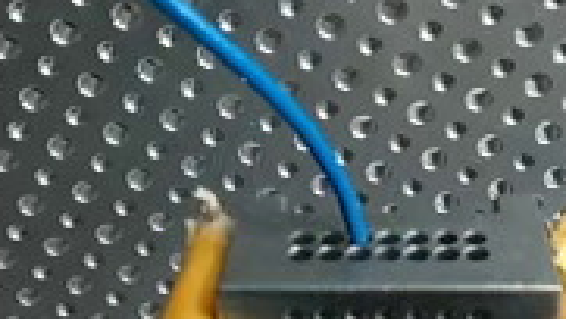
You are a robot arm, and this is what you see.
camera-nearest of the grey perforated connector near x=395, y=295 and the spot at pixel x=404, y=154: the grey perforated connector near x=395, y=295
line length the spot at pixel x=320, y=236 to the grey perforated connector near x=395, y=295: 1.6 cm
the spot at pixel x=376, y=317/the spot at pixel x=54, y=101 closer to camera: the spot at pixel x=376, y=317
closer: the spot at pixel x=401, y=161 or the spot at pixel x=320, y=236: the spot at pixel x=320, y=236
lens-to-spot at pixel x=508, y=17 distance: 29.1 cm
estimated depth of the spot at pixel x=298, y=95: 31.2 cm
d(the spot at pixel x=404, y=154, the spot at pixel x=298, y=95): 4.4 cm
